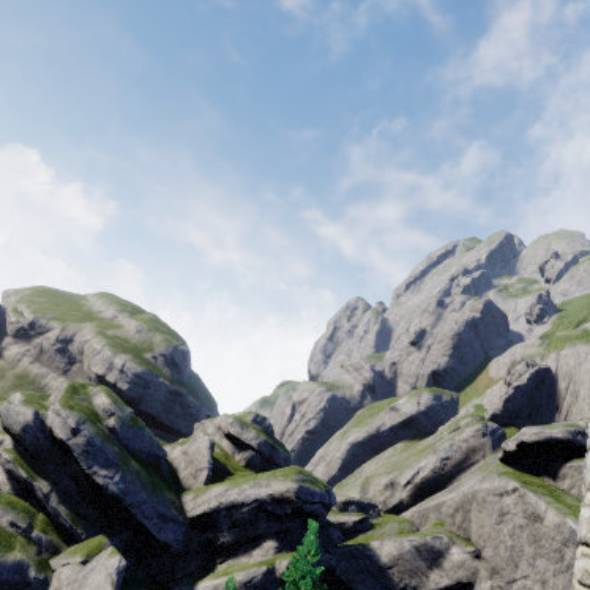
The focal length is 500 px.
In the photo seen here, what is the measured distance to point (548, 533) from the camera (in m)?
37.6

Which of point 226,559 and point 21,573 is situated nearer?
point 21,573

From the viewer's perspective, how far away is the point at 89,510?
133 feet

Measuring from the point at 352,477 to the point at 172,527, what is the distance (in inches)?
1505

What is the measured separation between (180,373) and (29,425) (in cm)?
3218

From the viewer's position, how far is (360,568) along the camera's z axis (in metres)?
42.5

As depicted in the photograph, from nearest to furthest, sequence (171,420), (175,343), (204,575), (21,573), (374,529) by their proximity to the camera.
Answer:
(21,573) → (204,575) → (374,529) → (171,420) → (175,343)

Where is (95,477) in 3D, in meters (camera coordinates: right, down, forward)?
(-15.20, 13.69, 38.67)

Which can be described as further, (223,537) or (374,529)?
(374,529)

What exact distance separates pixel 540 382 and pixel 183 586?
51.3 metres

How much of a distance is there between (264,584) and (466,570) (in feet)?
54.5

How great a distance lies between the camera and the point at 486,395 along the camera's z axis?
75.7 metres

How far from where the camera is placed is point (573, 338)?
74053 millimetres

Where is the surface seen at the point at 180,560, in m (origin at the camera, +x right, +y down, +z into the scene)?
(-9.17, 20.98, 40.99)

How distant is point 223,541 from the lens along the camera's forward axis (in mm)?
39887

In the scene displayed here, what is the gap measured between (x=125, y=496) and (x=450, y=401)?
55995 mm

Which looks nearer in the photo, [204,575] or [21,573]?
[21,573]

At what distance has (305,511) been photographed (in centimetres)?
3992

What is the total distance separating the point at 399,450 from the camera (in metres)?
74.4

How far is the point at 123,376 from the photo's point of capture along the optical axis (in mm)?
63821

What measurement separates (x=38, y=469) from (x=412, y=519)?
34215mm

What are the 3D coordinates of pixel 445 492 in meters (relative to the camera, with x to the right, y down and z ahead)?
(14.33, 18.84, 49.66)

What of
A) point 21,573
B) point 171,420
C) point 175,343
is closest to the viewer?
point 21,573
